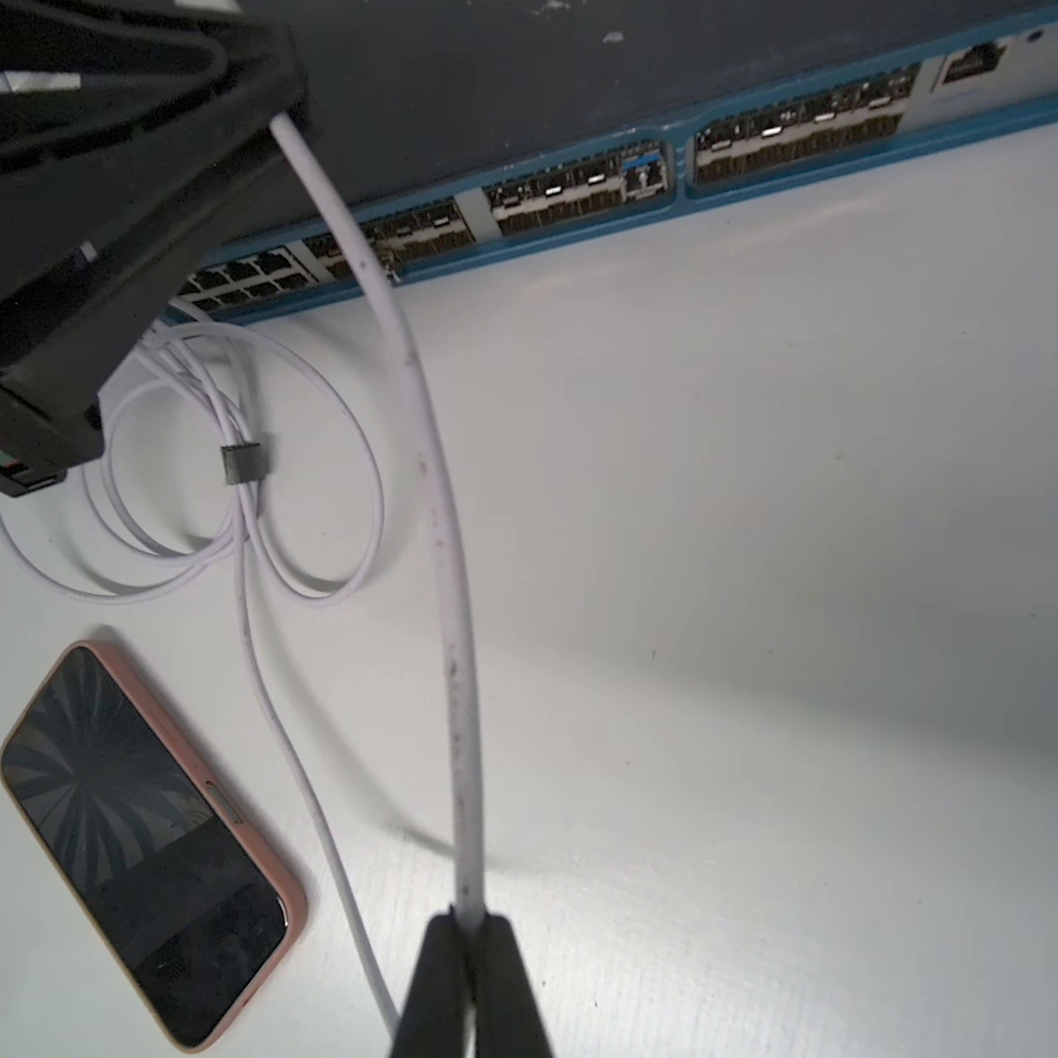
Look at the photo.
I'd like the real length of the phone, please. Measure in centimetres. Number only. 15.1
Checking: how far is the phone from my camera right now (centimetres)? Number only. 25.3
